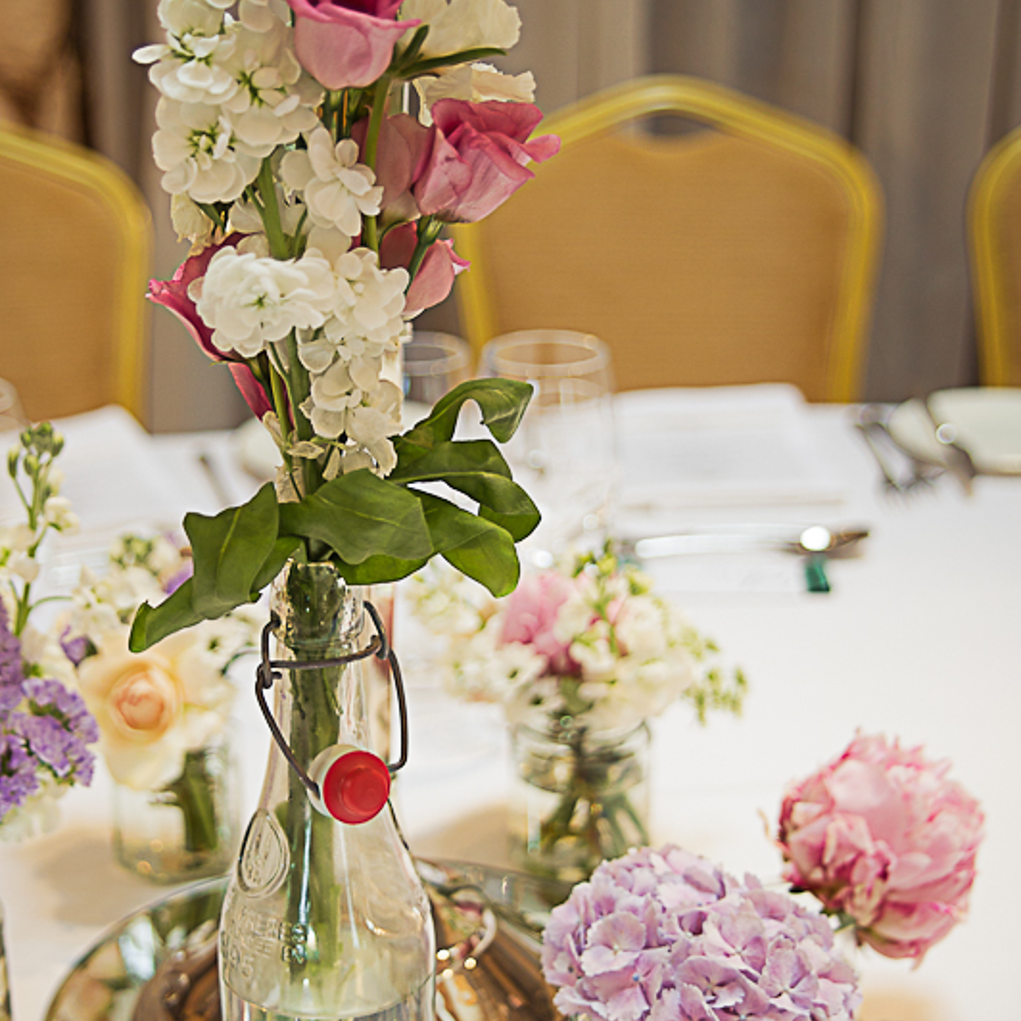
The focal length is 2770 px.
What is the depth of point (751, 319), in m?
2.506
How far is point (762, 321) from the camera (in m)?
2.506
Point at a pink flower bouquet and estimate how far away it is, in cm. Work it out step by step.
Position in the image: (883, 845)
Opposite edges: (835, 759), (939, 941)
Apparent size = sqrt((939 - 835)**2 + (941 - 759)**2) = 210 px
True size ~ 9.7 cm
Depth = focal length * true size / apparent size = 2770 * 9.7 / 210 = 127.9 cm
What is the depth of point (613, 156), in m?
2.490
